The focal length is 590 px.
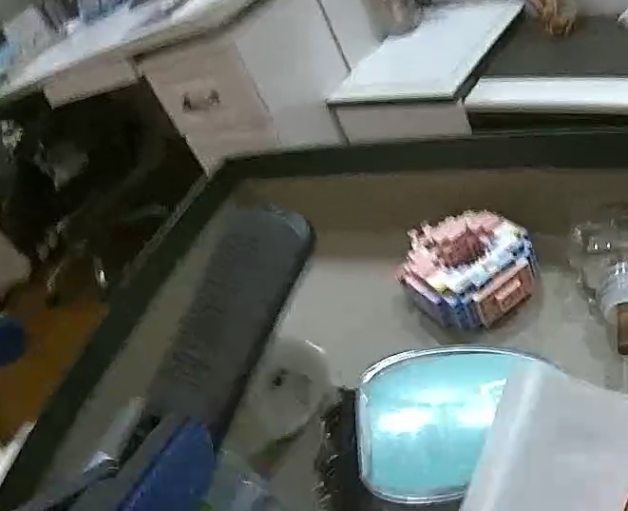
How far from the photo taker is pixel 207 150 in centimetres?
127.6

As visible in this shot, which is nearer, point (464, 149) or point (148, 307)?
point (464, 149)

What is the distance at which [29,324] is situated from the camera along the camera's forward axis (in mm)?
2070

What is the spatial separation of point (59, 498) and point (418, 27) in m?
1.31

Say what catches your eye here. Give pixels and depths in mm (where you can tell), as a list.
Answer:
- teal-lidded box (427, 431): 172 mm
- brick-built model (469, 268): 229 mm
- glass stopper bottle (626, 259)
- white card (560, 469): 133 mm

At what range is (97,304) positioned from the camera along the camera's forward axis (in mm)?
1917

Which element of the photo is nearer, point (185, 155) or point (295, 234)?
point (295, 234)

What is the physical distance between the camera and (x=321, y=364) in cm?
23.4

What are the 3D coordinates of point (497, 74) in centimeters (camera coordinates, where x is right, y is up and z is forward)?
(33.4, 34.2, 102.7)

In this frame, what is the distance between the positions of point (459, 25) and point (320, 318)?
1.08 meters

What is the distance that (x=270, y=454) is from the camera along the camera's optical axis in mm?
237

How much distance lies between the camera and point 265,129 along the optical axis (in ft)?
3.68

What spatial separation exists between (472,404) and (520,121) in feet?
2.89

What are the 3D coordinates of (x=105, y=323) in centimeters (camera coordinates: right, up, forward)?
(-10.2, -3.2, 27.1)

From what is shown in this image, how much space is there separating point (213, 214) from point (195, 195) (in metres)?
0.01

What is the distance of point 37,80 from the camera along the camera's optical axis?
1531 mm

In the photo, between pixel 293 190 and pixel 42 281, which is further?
pixel 42 281

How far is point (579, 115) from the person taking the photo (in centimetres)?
86.5
